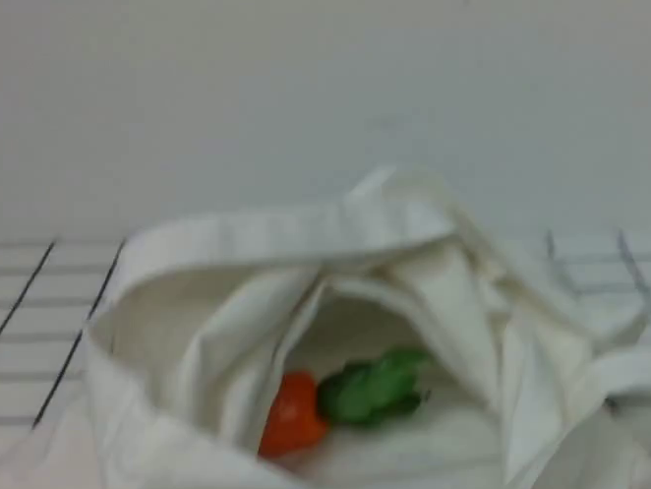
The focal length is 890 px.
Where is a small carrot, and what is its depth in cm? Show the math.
Position in the image: (294, 413)
Edges: (288, 454), (312, 377)
Span in pixels = sqrt((312 - 288)^2 + (454 - 377)^2) = 81 px
Actual span ≈ 3.7 cm
Depth = focal length * actual span / span in pixels = 890 * 3.7 / 81 = 40.7 cm
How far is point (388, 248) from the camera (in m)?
0.37
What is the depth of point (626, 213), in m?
0.59
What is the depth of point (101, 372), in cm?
27.8
